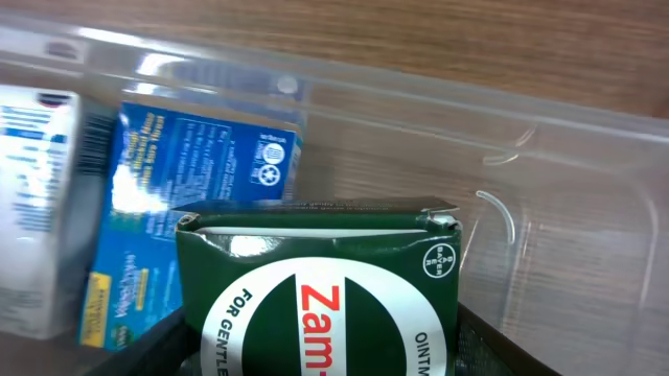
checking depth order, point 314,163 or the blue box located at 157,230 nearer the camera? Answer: The blue box located at 157,230.
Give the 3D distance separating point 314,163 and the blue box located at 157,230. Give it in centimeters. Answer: 8.1 centimeters.
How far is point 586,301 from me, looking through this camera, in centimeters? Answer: 16.9 centimeters.
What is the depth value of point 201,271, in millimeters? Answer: 71 millimeters.
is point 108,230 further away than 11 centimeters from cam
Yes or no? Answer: Yes.
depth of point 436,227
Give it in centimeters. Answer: 7.0 centimeters.
